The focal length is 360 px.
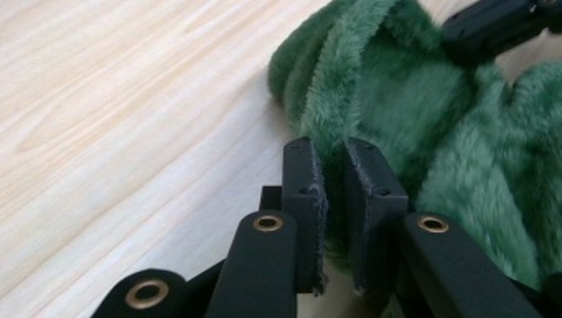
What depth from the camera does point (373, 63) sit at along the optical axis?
0.165 meters

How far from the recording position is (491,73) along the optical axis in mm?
170

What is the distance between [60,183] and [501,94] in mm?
201

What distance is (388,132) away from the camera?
15.7cm

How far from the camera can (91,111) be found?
174 mm

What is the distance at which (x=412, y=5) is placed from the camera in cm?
15.5

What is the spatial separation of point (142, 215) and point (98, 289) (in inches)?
1.22

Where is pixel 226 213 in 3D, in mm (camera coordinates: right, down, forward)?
(-23, 23, 154)

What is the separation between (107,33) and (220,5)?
2.56 inches

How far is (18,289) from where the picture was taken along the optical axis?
0.449ft

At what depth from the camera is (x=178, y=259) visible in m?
0.144

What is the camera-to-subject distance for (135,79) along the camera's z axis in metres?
0.185

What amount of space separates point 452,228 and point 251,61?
0.150 metres

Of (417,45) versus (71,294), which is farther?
(417,45)

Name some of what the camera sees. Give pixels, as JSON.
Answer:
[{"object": "fleece", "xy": [477, 152]}]

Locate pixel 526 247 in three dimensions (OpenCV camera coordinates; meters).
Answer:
(0.059, 0.021, 0.084)

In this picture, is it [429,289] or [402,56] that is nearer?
[429,289]

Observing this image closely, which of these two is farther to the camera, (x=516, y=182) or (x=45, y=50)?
(x=45, y=50)
